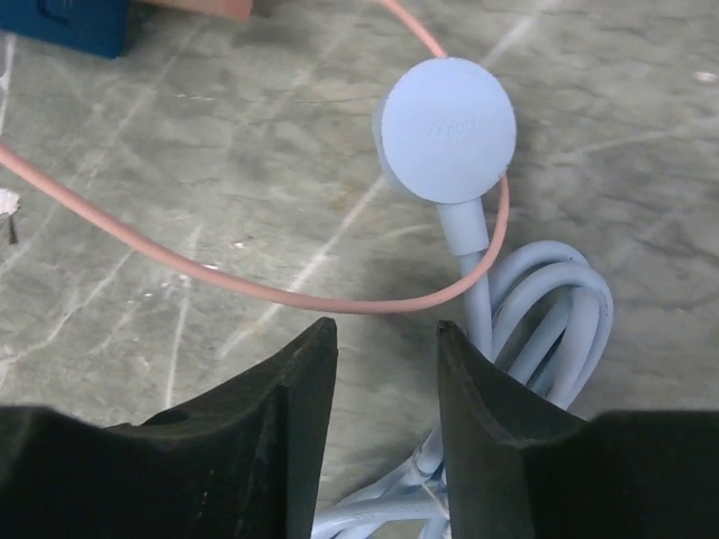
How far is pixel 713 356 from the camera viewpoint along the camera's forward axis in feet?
0.503

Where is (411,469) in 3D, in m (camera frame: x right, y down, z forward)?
(0.019, 0.072, 0.175)

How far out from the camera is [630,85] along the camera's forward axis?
5.49 inches

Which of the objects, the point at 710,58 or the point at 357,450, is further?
the point at 357,450

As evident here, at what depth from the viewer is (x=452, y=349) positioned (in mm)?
111

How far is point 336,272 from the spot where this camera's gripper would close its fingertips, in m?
0.031

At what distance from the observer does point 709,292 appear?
14.9 cm

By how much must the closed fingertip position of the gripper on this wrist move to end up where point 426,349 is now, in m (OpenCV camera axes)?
(0.016, 0.010, 0.022)

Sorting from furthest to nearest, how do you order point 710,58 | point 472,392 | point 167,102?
1. point 167,102
2. point 710,58
3. point 472,392

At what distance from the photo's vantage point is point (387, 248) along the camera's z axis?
165 millimetres

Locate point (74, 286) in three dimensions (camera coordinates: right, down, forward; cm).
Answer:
(-10.5, 0.6, 19.0)

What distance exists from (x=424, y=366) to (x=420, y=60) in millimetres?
102

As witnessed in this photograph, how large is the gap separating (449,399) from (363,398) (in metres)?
0.081

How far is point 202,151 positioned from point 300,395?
104 mm

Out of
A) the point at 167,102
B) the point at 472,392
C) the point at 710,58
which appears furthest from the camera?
the point at 167,102

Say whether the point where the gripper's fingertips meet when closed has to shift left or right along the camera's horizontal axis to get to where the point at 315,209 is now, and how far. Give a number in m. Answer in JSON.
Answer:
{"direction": "left", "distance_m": 0.023}

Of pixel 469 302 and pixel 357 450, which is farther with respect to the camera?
pixel 357 450

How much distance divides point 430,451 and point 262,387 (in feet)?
0.324

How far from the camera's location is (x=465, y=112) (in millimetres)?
118

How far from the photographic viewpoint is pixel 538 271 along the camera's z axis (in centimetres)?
14.7

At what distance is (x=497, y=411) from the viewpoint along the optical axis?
2.98 inches

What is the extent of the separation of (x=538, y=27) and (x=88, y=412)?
21.5 centimetres

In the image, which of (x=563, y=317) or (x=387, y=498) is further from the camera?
(x=387, y=498)

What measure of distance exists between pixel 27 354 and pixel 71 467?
0.638 ft

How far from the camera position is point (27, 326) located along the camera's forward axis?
0.198 metres

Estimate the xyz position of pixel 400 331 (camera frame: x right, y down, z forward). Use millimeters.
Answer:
(15, 22, 171)

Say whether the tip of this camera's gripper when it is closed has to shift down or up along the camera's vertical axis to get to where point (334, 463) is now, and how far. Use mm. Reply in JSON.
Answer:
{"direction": "down", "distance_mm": 56}
